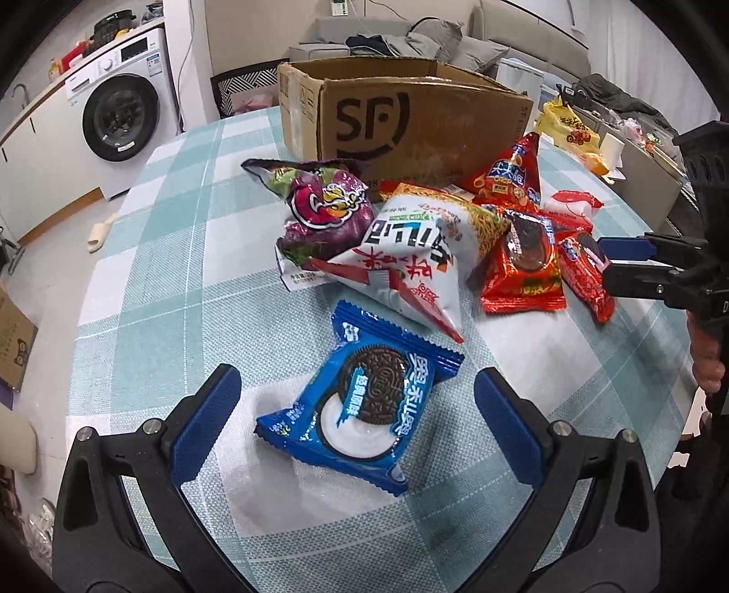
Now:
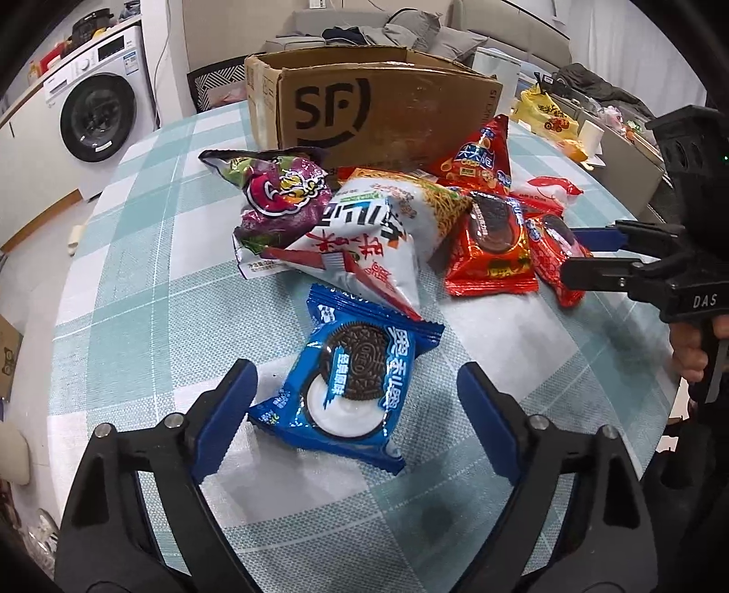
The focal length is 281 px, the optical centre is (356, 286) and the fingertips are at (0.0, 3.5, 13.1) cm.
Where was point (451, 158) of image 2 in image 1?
[484, 175]
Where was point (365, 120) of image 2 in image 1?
[403, 134]
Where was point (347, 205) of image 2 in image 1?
[396, 224]
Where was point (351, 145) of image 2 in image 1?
[388, 158]
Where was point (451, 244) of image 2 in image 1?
[487, 263]
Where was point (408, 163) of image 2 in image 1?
[442, 179]
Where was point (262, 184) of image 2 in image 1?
[307, 196]
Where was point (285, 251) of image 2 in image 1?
[329, 264]
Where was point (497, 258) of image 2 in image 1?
[530, 276]
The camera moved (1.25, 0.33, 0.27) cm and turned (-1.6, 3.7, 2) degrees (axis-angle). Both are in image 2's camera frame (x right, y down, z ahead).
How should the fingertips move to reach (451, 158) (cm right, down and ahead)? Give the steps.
Same point in image 1: (484, 175)
Lens distortion: too large to triangulate
Depth ≈ 21.7 cm
Right of the camera ≈ 8.3 cm
Down from the camera ≈ -11.1 cm
Offset = (right, down, depth) − fingertips = (8.3, -11.1, 21.7) − (0.0, 3.5, 13.1) = (8.3, -14.6, 8.6) cm
Is that point where the fingertips would close? no
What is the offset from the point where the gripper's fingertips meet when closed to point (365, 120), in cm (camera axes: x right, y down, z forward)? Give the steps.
Same point in image 1: (403, 134)
Lens distortion: too large to triangulate
Depth ≈ 17.7 cm
Right of the camera ≈ 0.6 cm
Down from the camera ≈ -12.0 cm
Offset = (right, down, depth) − fingertips = (0.6, -12.0, 17.7) − (0.0, 3.5, 13.1) = (0.6, -15.5, 4.6) cm
Is that point where the fingertips would close? no
